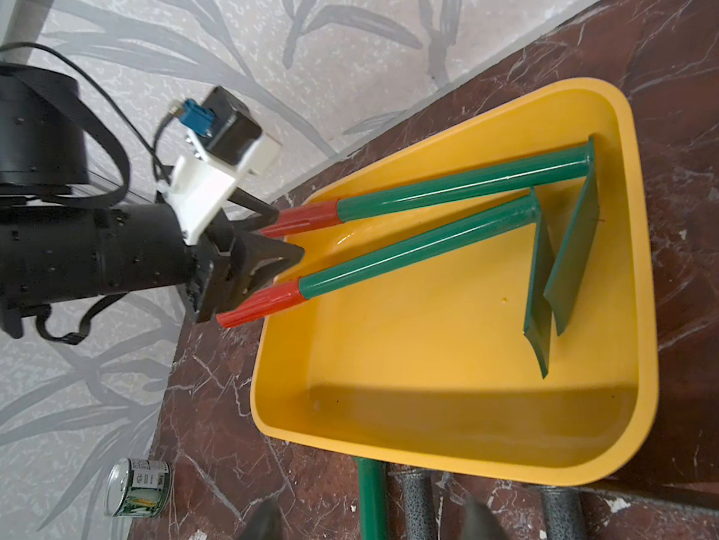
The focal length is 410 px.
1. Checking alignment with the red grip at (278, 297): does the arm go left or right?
left
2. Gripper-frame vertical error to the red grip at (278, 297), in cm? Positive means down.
11.3
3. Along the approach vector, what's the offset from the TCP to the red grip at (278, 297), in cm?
30.4
